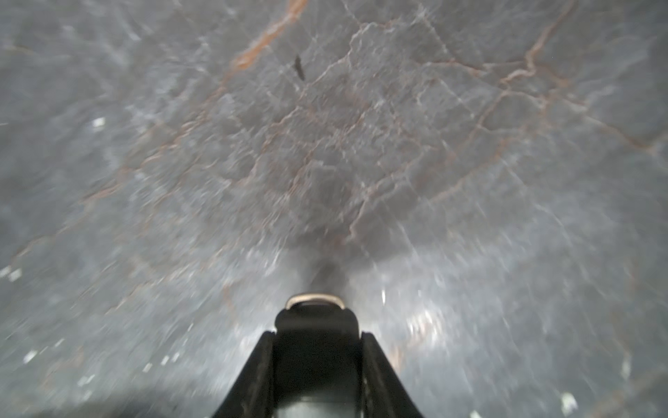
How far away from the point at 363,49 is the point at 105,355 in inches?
8.38

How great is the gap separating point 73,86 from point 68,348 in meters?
0.141

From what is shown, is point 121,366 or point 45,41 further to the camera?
point 121,366

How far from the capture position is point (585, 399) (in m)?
0.123

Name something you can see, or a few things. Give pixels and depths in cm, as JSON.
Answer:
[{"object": "fob", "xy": [316, 325], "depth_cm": 8.7}]

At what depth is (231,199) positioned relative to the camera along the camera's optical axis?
0.120 metres

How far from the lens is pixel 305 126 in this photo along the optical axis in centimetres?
11.2

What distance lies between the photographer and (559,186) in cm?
10.8

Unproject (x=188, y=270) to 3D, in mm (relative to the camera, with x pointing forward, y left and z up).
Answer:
(127, 72, -31)

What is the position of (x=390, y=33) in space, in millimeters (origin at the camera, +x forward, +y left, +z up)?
(104, -31, 73)

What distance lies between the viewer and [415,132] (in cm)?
10.9

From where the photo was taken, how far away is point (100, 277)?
132 mm

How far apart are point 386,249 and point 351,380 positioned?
0.187 ft

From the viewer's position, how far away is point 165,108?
11.6 cm

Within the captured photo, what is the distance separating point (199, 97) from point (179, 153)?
0.028 metres

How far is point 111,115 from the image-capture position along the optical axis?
0.388 feet
